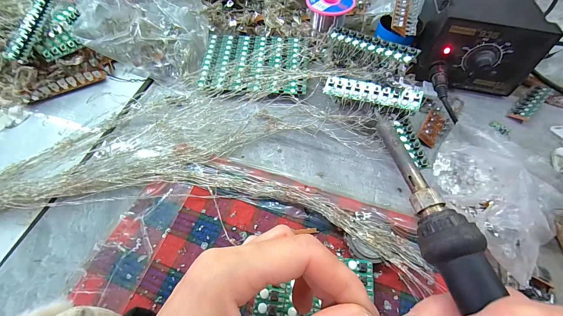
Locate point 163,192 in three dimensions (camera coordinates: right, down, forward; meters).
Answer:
(-0.114, 0.033, 0.253)

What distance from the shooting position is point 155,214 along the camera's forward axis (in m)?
0.241

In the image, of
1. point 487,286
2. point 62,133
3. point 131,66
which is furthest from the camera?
point 131,66

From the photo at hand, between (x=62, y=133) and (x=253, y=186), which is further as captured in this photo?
(x=62, y=133)

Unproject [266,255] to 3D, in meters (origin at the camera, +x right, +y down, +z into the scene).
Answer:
(-0.006, 0.040, 0.107)

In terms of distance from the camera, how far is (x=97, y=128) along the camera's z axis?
11.44 inches

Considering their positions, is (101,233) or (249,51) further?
(249,51)

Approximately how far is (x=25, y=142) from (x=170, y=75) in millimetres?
169

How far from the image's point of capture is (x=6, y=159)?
10.95 inches

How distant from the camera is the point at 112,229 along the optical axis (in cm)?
23.4

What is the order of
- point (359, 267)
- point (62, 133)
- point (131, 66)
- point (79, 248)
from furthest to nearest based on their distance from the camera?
point (131, 66)
point (62, 133)
point (79, 248)
point (359, 267)

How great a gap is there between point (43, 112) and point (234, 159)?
0.767 ft

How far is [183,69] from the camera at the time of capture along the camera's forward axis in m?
0.325

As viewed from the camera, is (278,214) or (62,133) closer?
(278,214)

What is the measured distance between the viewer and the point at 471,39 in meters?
0.284

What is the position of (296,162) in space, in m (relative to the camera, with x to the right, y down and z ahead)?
(0.016, 0.004, 0.276)

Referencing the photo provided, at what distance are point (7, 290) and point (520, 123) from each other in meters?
0.525

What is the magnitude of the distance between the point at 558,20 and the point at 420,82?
296 mm

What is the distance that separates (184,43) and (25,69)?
17.5cm

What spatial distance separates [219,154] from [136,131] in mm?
107

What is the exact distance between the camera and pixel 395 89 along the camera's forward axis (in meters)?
0.258

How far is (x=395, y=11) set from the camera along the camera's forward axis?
332mm

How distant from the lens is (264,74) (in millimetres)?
320
